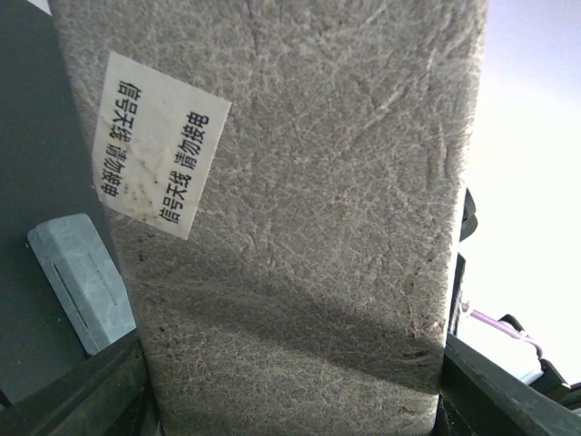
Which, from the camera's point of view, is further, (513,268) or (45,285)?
(513,268)

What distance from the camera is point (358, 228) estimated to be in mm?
64

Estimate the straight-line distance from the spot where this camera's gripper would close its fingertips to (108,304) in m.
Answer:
0.363

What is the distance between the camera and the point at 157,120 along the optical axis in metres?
0.061

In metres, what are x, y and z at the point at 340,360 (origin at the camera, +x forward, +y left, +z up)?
(0.072, -0.010, -0.028)

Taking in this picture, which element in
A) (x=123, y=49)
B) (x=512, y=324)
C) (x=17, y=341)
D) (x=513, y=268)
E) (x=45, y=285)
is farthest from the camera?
(x=513, y=268)

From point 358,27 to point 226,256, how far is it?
0.044 m

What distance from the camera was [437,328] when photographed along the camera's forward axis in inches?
2.71

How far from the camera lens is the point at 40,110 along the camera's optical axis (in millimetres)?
466

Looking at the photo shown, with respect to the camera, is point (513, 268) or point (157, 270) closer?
point (157, 270)

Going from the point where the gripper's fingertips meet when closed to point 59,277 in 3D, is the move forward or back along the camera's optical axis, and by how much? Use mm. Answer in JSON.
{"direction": "forward", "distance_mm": 270}

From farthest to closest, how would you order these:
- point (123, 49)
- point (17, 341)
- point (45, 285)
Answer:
point (45, 285) → point (17, 341) → point (123, 49)

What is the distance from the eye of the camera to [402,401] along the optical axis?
67 millimetres

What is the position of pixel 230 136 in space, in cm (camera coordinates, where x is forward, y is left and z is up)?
(6.1, 1.0, 1.4)

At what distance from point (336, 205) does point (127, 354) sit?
0.050m

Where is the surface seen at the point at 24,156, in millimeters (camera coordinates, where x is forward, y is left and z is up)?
(407, 308, 74)

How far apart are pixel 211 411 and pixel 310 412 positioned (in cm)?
2.1

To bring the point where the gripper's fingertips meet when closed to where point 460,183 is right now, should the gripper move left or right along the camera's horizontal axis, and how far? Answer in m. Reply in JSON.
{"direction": "right", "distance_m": 0.028}

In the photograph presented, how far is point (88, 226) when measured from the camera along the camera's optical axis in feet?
1.346

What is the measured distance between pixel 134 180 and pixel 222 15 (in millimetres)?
32

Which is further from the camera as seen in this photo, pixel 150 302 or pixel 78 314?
pixel 78 314

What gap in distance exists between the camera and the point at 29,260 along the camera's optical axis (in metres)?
0.358

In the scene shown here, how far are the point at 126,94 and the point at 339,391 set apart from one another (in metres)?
0.070

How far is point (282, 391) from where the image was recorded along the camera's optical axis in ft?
0.250

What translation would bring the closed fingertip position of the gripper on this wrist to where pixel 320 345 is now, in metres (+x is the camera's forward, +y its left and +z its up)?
(-0.024, -0.005, 0.008)

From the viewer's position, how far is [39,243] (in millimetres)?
362

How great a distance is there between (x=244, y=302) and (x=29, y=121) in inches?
19.87
